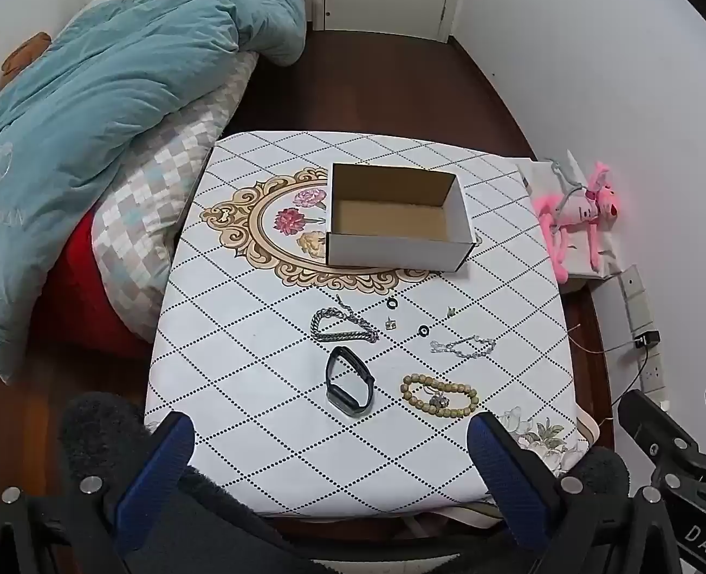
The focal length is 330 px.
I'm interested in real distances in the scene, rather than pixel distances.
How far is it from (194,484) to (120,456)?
86 millimetres

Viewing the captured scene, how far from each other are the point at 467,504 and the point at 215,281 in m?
0.43

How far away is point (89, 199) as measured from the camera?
1.202 feet

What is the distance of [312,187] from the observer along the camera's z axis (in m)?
0.49

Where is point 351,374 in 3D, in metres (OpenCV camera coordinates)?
(-0.001, 0.099, 0.369)

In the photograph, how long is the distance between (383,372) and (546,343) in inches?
9.57

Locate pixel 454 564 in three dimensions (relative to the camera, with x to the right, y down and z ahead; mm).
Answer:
(125, 312, 269)

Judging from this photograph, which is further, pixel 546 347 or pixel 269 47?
pixel 269 47

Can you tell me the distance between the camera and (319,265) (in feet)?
1.41

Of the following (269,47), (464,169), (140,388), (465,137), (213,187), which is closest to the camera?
(213,187)

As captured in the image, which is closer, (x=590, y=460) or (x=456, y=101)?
(x=590, y=460)

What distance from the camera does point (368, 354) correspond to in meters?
0.38

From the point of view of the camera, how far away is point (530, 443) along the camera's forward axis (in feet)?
1.13

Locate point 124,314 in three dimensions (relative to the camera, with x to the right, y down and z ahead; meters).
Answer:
(-0.362, 0.037, 0.438)

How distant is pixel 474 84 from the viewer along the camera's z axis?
1.59 meters

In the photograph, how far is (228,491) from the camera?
29.4 cm

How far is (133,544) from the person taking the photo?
51 mm

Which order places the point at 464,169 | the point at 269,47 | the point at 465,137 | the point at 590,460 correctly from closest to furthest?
the point at 590,460 → the point at 464,169 → the point at 269,47 → the point at 465,137

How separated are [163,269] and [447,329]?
40.6 centimetres

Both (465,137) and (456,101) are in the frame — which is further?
(456,101)

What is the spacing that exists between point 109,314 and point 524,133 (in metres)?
1.60

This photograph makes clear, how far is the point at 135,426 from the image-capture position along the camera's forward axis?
28.7 centimetres

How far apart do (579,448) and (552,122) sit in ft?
3.90
